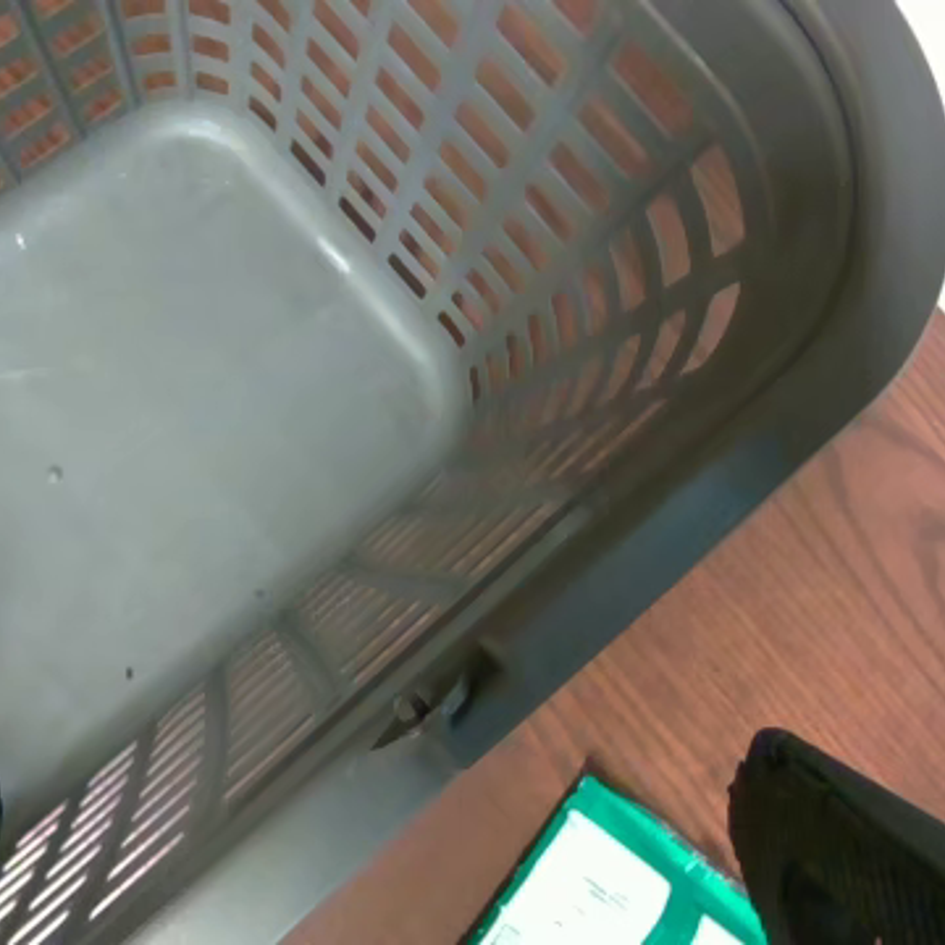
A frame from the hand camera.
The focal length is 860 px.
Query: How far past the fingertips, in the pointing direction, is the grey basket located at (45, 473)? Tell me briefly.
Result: 29.0 centimeters or so.
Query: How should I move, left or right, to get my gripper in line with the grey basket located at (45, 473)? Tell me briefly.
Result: From what I can see, left.
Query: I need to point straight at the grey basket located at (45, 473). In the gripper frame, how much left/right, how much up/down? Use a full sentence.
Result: It's 15.0 centimeters left and 10.5 centimeters down in the gripper's frame.
